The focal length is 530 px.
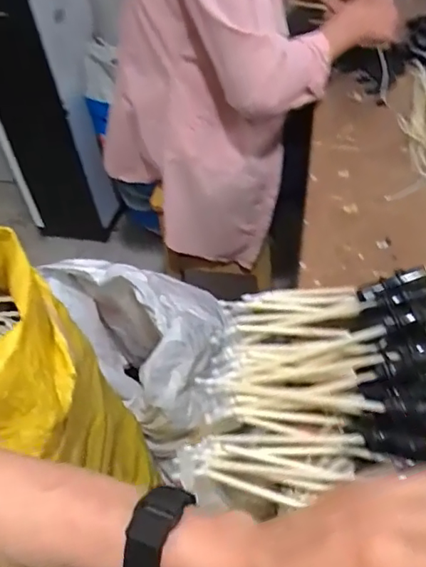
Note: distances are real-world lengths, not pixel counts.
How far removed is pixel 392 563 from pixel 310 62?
0.65 meters

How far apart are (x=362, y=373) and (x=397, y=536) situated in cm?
15.4

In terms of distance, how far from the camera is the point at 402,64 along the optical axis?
0.91 metres

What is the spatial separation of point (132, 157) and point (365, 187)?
21.41 inches

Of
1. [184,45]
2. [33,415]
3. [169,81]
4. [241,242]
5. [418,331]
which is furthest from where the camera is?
[241,242]

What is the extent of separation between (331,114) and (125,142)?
44.3cm

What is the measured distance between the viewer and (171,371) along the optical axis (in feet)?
2.67

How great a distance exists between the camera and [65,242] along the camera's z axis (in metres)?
1.69

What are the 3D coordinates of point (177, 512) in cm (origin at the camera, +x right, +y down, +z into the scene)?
(-2.0, 12.7, 29.8)

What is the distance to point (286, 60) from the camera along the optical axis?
0.70m

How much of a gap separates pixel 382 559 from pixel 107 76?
1.27 metres

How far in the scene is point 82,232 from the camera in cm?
165.9

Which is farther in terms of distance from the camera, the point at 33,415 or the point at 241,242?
the point at 241,242

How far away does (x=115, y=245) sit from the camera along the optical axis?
5.418 ft

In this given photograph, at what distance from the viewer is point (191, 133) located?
903 millimetres

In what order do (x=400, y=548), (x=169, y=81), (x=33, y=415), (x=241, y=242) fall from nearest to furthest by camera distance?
(x=400, y=548) → (x=33, y=415) → (x=169, y=81) → (x=241, y=242)

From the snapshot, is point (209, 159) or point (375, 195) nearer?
point (375, 195)

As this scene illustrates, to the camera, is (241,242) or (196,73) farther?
(241,242)

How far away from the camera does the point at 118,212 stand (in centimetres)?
158.0

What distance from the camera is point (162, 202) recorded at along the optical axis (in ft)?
3.26

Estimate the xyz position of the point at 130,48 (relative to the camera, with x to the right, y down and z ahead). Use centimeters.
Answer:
(-12.7, -36.4, 81.7)

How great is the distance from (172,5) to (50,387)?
0.52m

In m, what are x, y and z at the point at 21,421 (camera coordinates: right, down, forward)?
(-0.167, 0.121, 0.476)
